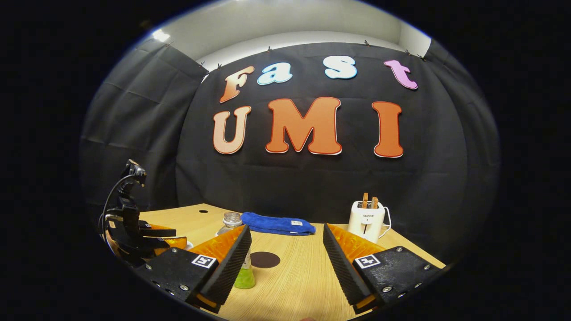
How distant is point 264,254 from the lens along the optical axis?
0.355 metres

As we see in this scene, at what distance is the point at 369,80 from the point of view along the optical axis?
0.485 meters

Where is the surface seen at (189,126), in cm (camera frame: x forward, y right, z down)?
(91.3, -76.9, -34.2)

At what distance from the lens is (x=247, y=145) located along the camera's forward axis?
0.686 m

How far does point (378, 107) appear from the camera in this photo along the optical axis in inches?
18.53

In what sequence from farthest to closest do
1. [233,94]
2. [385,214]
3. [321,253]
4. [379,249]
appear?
[233,94] → [385,214] → [321,253] → [379,249]

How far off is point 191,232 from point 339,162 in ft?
2.196

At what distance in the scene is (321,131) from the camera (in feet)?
1.814

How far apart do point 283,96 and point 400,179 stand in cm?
68.7

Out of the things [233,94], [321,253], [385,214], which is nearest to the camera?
[321,253]

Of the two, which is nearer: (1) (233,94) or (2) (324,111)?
(2) (324,111)

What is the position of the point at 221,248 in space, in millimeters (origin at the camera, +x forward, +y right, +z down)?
(86, -52, 77)

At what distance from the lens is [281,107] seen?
0.630m

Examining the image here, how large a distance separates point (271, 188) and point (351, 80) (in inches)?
27.44

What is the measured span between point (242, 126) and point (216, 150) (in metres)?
0.231

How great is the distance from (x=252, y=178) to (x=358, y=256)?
0.634 m

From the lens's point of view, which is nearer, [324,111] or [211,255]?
[211,255]

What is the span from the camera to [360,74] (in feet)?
1.645

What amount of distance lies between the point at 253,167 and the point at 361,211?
0.508 m

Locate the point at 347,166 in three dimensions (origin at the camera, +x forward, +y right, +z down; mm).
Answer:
(523, 241, 11)

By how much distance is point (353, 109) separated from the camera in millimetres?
514

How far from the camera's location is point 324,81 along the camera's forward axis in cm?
56.7
